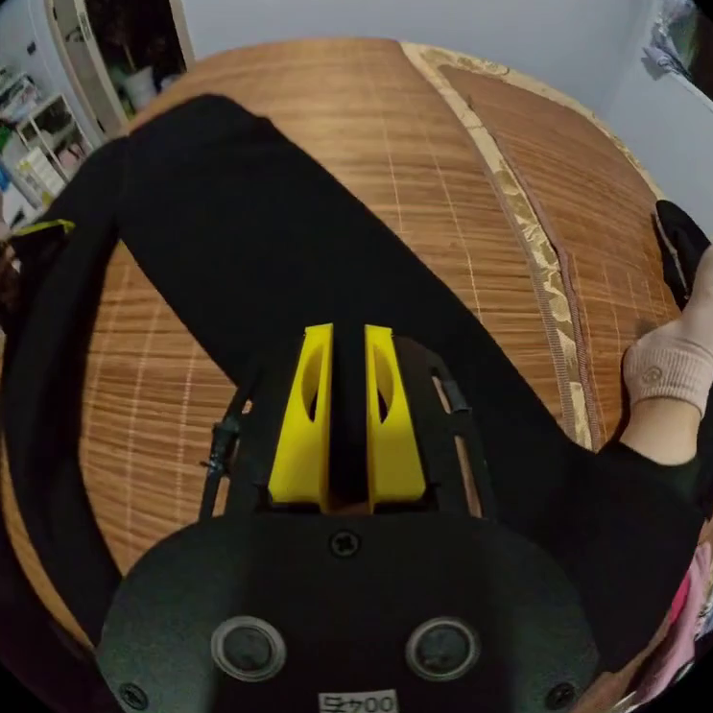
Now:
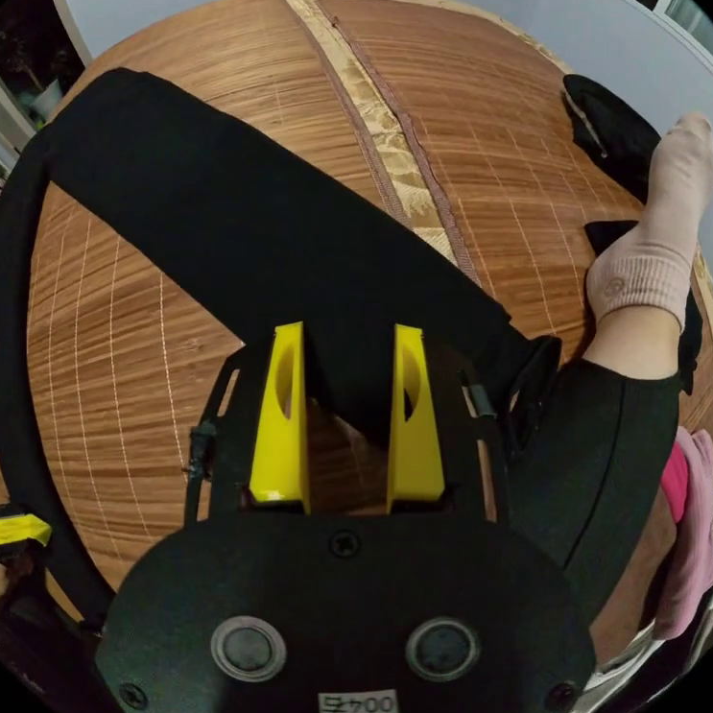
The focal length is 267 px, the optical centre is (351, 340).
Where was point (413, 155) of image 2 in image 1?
[567, 300]
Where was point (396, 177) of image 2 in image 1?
[558, 323]
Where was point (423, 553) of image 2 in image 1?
on the gripper
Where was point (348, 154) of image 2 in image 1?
[522, 288]
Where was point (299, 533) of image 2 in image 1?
on the gripper
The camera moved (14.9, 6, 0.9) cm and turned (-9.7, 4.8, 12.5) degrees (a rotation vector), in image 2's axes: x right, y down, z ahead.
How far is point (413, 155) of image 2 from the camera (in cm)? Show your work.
Same point in image 1: (567, 300)
Lens distortion: too large to triangulate
Estimated depth ≈ 25.1 cm
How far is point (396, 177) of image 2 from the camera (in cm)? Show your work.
Same point in image 1: (558, 323)
Lens distortion: too large to triangulate
Estimated depth ≈ 24.4 cm
